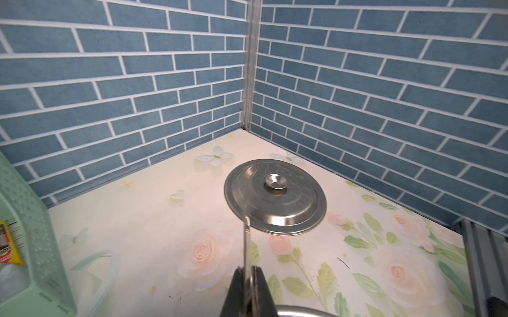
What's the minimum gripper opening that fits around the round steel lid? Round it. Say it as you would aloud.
Twenty-five centimetres
